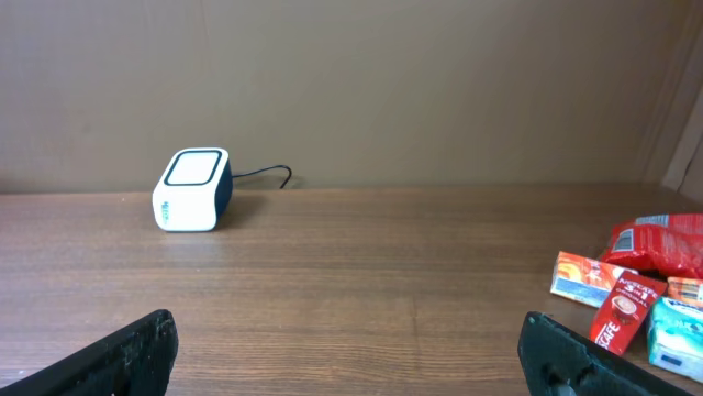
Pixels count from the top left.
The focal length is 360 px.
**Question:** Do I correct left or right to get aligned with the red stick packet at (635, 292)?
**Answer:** right

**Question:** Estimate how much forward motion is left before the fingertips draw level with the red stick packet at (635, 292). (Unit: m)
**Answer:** 0.192 m

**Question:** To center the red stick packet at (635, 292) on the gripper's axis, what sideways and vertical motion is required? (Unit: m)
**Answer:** 0.266 m to the right, 0.145 m down

